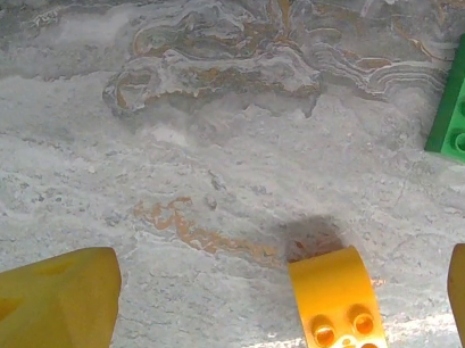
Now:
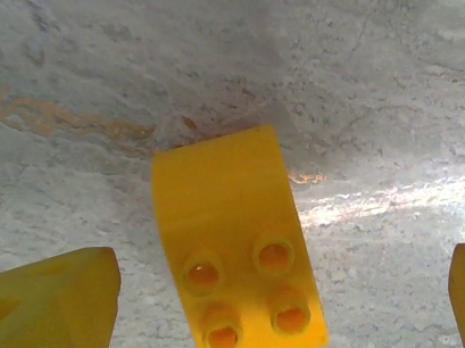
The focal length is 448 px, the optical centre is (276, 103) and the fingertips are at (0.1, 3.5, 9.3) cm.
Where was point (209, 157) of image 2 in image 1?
[324, 264]
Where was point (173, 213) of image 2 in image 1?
[306, 298]
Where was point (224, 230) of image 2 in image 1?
[335, 309]
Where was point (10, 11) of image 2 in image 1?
[199, 178]
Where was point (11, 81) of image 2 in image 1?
[196, 219]
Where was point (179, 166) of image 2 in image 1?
[306, 270]
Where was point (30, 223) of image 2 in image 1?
[197, 310]
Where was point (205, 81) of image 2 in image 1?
[309, 218]
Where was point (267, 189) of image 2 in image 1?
[358, 284]
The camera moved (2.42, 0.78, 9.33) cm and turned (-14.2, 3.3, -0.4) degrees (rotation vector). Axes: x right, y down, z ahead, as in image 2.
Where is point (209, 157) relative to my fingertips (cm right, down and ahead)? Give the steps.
In image 1: (324, 264)
Lens distortion: small
Corrected for the turn = (324, 264) rotated by (14.2, -3.3, 0.4) degrees = (295, 146)
Shift in x = 295 - 209 = 86 px
Pixels from centre = 295 - 276 = 19 px
Depth = (focal length × move right - pixels from centre × move ahead) / shift = (448 × 2.42 - 19 × 9.33) / 86 = (1084.16 - 177.27) / 86 = 906.89 / 86 = 10.5 cm
Right of the camera = (x - centre x) × depth / focal length = (209 - 276) × 10.5 / 448 = -1.6 cm
Down from the camera = (y - centre y) × depth / focal length = (157 - 103) × 10.5 / 448 = 1.3 cm
From the fingertips = (right, down, depth) - fingertips = (-1.6, 1.3, 10.5) - (0.1, 3.5, 9.3) = (-1.7, -2.2, 1.2) cm
Between the fingers? no
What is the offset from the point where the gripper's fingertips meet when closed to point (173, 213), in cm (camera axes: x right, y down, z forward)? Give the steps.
In image 1: (306, 298)
Lens distortion: small
Corrected for the turn = (306, 298) rotated by (14.2, -3.3, 0.4) degrees = (278, 176)
Shift in x = 278 - 173 = 105 px
Pixels from centre = 278 - 276 = 2 px
Depth = (focal length × move right - pixels from centre × move ahead) / shift = (448 × 2.42 - 2 × 9.33) / 105 = (1084.16 - 18.66) / 105 = 1065.5 / 105 = 10.1 cm
Right of the camera = (x - centre x) × depth / focal length = (173 - 276) × 10.1 / 448 = -2.3 cm
Down from the camera = (y - centre y) × depth / focal length = (213 - 103) × 10.1 / 448 = 2.5 cm
From the fingertips = (right, down, depth) - fingertips = (-2.3, 2.5, 10.1) - (0.1, 3.5, 9.3) = (-2.4, -1.0, 0.8) cm
Between the fingers? maybe
